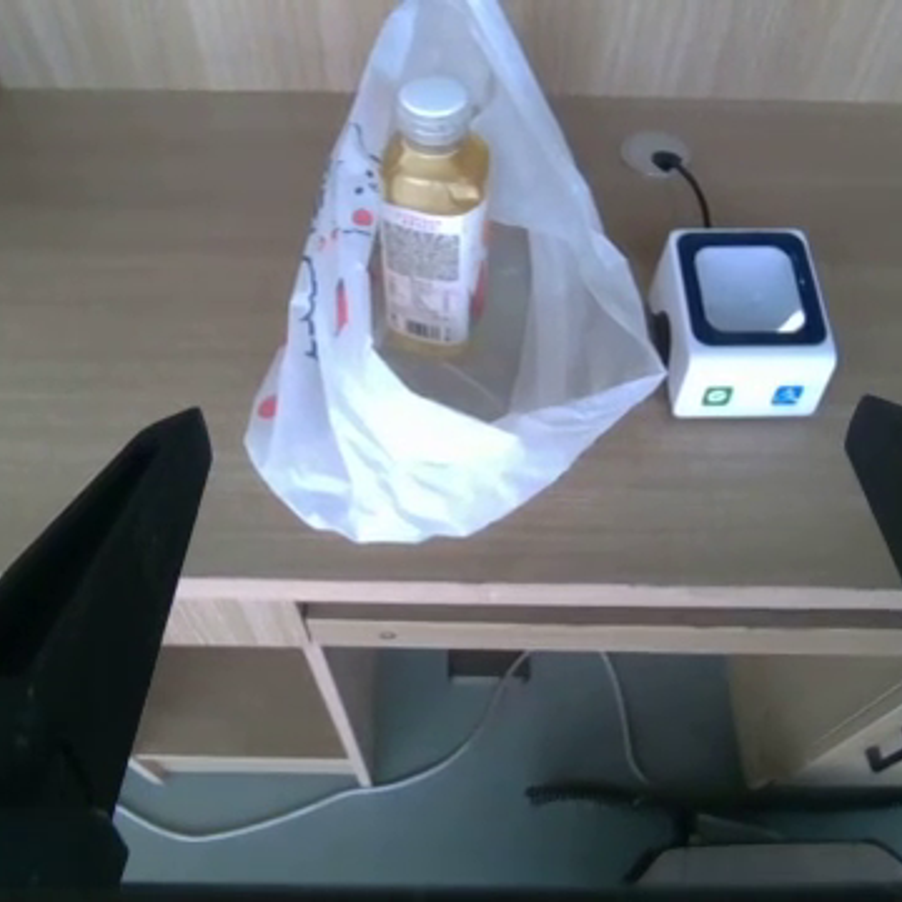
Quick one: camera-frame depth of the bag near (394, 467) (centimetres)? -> approximately 42.9 centimetres
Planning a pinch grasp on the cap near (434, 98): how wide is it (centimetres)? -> approximately 3.8 centimetres
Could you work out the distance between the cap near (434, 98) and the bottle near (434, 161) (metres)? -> approximately 0.032 metres
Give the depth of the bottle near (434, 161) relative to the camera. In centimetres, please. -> approximately 45.3 centimetres
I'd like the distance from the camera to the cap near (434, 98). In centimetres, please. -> approximately 43.5 centimetres
